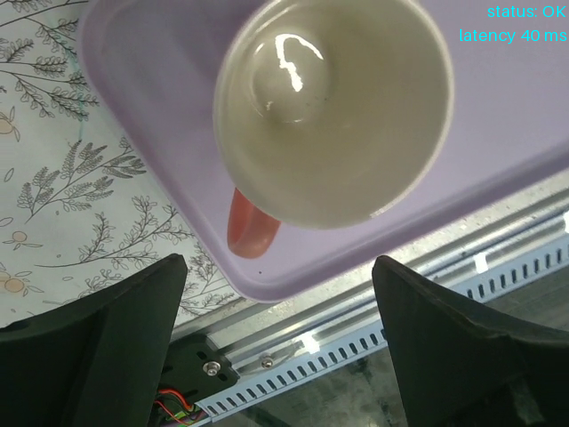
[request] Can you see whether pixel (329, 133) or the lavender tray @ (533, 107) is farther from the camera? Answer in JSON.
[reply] {"estimate": "lavender tray @ (533, 107)"}
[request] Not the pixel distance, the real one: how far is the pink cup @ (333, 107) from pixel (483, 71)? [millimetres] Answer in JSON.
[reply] {"estimate_mm": 109}
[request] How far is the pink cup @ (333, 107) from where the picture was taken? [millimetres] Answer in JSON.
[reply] {"estimate_mm": 192}
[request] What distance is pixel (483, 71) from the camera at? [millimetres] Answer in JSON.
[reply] {"estimate_mm": 220}
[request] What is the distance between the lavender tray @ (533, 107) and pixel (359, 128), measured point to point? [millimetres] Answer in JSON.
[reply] {"estimate_mm": 159}
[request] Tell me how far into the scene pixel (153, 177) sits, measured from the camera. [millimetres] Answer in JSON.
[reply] {"estimate_mm": 208}
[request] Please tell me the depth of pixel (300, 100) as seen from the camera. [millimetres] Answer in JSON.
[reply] {"estimate_mm": 201}
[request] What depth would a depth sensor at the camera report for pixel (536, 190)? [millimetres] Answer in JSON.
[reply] {"estimate_mm": 278}
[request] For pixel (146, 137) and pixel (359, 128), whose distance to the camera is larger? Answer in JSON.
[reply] {"estimate": "pixel (146, 137)"}
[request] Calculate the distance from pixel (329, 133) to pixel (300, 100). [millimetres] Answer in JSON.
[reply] {"estimate_mm": 33}
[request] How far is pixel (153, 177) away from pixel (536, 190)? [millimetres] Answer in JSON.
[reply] {"estimate_mm": 292}
